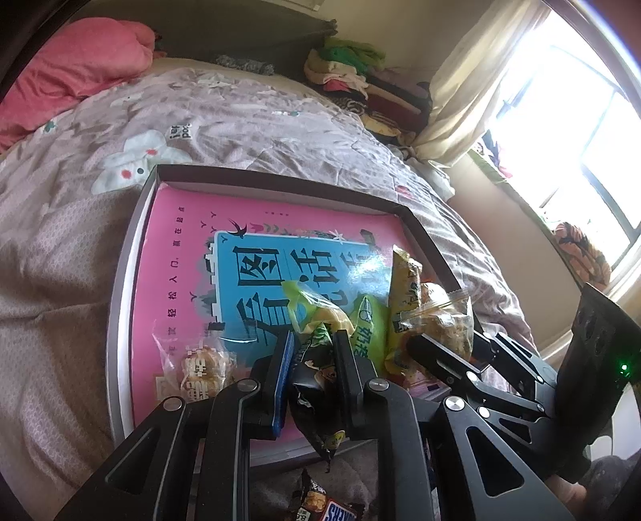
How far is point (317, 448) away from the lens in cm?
8.8

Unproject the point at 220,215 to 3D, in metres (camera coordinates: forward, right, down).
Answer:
(0.203, -0.083, -0.052)

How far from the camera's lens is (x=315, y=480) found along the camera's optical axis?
0.103 metres

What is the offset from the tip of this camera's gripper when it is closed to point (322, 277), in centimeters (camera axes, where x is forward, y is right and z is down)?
(7.7, 0.6, -3.2)

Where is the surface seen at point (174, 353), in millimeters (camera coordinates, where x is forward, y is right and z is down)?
(123, -83, 46)

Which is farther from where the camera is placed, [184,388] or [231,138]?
[231,138]

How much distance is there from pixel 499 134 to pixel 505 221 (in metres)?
0.998

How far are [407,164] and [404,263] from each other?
145.4 centimetres

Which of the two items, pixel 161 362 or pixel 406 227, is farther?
pixel 406 227

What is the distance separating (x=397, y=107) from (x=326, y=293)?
1.839 metres

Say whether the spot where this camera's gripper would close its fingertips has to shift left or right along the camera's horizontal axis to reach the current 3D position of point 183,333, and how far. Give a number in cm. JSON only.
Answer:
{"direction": "left", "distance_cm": 8.1}

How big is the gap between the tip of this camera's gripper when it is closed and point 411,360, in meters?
0.072

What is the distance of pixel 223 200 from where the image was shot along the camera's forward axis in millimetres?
214

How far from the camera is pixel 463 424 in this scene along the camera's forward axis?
0.054m

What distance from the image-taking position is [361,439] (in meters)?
0.066

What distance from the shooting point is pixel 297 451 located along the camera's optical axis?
0.103 metres

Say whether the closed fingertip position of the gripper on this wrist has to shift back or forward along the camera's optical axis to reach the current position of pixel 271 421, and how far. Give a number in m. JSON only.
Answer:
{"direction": "back", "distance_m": 0.065}

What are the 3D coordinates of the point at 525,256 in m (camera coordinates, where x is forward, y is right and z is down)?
(1.150, 1.334, -0.112)

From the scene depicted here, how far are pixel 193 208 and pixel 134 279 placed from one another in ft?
0.283

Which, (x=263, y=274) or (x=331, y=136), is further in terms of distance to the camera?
(x=331, y=136)

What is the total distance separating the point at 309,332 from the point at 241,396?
64mm

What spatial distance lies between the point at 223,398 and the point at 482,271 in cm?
41.2

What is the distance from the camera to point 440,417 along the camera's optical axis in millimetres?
63

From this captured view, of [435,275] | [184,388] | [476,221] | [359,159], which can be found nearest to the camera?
[184,388]

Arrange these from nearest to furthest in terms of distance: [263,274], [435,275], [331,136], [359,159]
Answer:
[263,274] < [435,275] < [359,159] < [331,136]

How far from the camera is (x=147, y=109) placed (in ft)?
0.929

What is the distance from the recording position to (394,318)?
0.571ft
